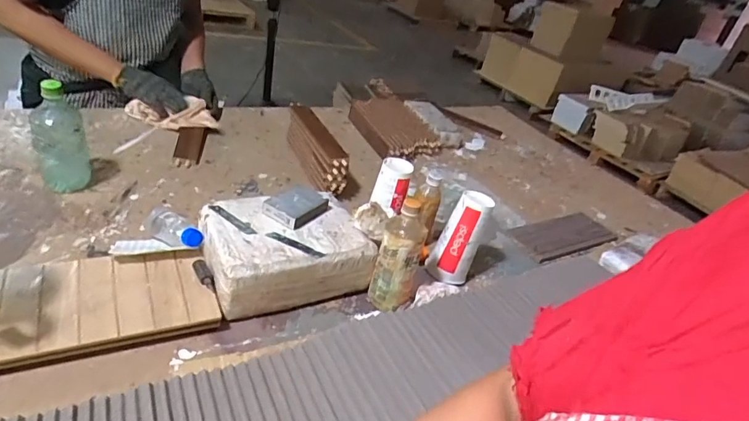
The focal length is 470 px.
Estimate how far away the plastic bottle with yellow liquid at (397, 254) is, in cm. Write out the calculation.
Edge pixels: (414, 197), (384, 312)
Physical size ~ 20.0 cm
Size in the image = sqrt((414 - 384)**2 + (312 - 197)**2) = 119 px
Distance from the camera = focal length * physical size / size in the image = 470 * 20.0 / 119 = 79.0 cm
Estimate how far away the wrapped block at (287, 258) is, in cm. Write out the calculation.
Edge pixels: (213, 281), (376, 247)
Physical size ~ 29.0 cm
Size in the image = sqrt((376 - 213)**2 + (281 - 247)**2) = 167 px
Distance from the camera = focal length * physical size / size in the image = 470 * 29.0 / 167 = 81.6 cm
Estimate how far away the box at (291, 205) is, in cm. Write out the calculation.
Edge pixels: (262, 206), (328, 206)
Physical size ~ 11.9 cm
Size in the image = 328 - 262 = 66 px
Distance from the camera = focal length * physical size / size in the image = 470 * 11.9 / 66 = 84.7 cm
